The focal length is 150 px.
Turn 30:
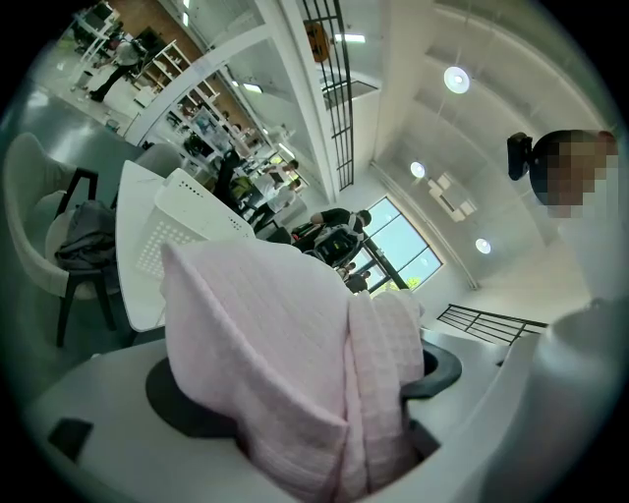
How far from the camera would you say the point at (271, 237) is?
I'd say 2.51m.
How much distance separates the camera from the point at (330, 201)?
Looks like 5.67m.
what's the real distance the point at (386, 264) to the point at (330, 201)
Straight line: 3.25m.
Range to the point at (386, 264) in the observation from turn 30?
About 5.24m.
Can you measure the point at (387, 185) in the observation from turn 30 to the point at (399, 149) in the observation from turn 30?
About 1.62m apart.
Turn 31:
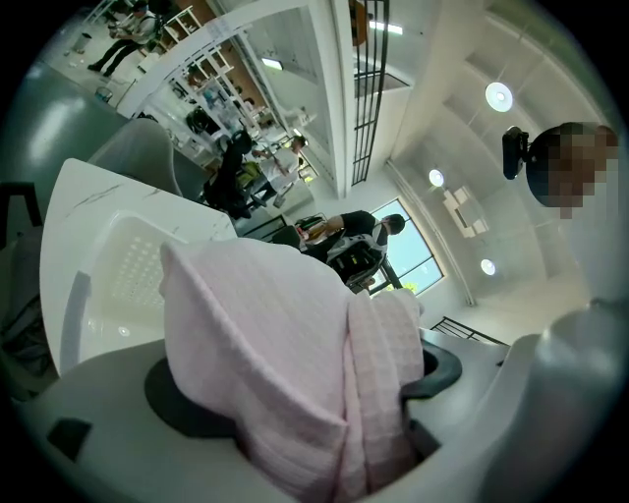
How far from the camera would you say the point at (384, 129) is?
I'd estimate 3.26m.
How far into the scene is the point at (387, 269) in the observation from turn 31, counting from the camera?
It's 5.10m away.
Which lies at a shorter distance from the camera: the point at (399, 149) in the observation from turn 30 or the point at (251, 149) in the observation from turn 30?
That would be the point at (251, 149) in the observation from turn 30.
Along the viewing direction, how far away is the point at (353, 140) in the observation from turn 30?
It's about 3.79m away.
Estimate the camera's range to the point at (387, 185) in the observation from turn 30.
I'd say 5.37m.
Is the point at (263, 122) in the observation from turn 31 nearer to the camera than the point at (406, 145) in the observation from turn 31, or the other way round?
The point at (263, 122) in the observation from turn 31, it seems.
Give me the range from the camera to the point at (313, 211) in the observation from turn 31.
5.61m.
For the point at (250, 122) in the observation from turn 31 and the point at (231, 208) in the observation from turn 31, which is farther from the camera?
The point at (250, 122) in the observation from turn 31 sits farther back.
